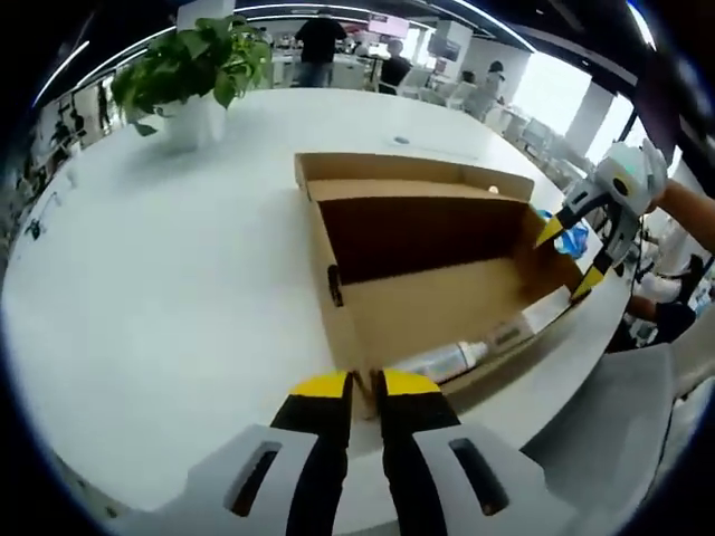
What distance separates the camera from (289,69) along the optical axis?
78.62 inches

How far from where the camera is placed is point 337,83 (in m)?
2.275

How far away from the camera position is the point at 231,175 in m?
0.317

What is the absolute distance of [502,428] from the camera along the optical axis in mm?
166

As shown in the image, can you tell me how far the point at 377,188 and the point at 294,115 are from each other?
417 millimetres

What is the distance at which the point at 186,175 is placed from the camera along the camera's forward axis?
0.303m

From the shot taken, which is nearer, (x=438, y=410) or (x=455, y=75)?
(x=438, y=410)

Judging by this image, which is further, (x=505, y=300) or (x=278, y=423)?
(x=505, y=300)

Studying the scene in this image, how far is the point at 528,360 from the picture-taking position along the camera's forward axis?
21.9 centimetres

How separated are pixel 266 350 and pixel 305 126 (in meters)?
0.496

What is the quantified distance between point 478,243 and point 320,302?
0.707ft

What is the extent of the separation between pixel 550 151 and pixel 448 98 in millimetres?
2421

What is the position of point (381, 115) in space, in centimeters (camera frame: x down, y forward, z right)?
(-45.6, 61.3, 4.7)

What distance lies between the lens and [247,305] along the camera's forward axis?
0.202 meters

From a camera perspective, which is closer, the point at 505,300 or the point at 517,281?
the point at 505,300

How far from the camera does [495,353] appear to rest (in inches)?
7.51

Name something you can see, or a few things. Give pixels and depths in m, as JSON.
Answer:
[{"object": "open brown cardboard shoe box", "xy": [369, 302], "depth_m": 0.228}]

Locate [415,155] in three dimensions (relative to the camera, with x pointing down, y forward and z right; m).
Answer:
(-0.237, 0.463, 0.105)
